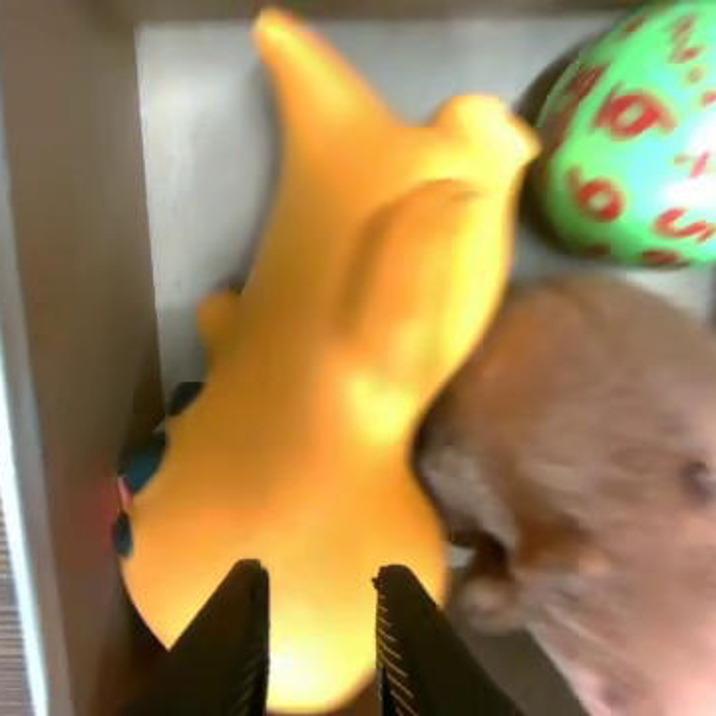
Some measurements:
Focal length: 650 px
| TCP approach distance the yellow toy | 4.1 centimeters |
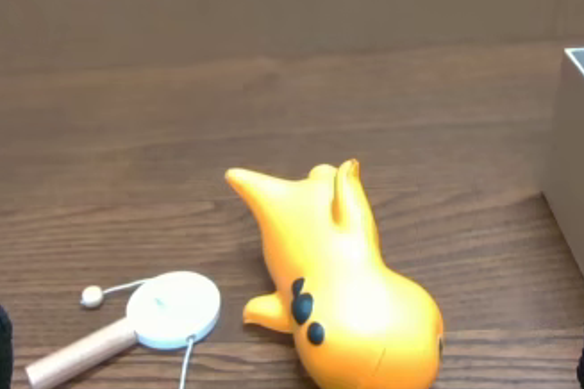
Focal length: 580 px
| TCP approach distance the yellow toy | 10.8 centimeters |
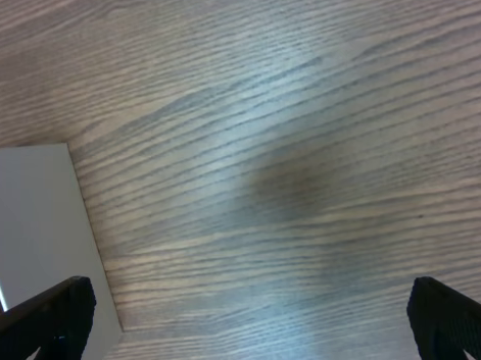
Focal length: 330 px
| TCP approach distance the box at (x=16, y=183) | 13.0 centimeters |
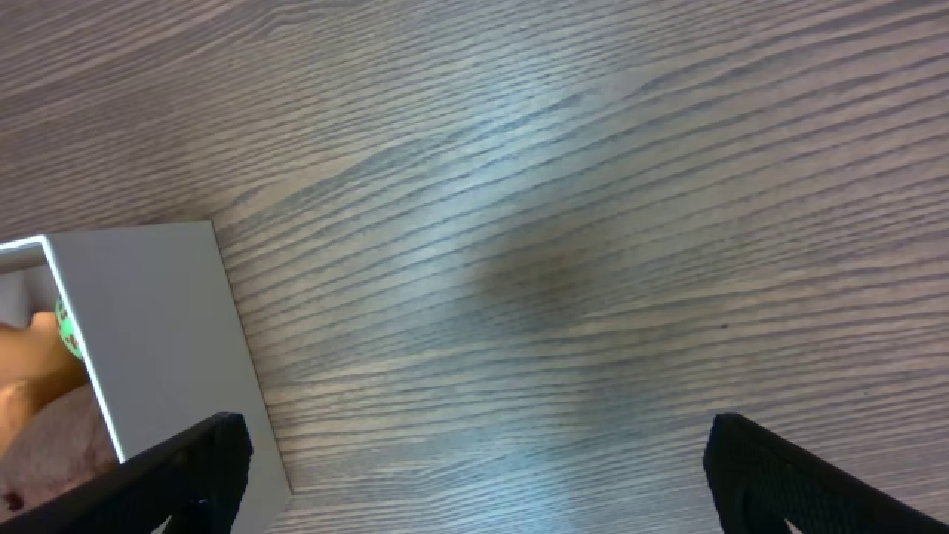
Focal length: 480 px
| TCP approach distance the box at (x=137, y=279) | 12.9 centimeters |
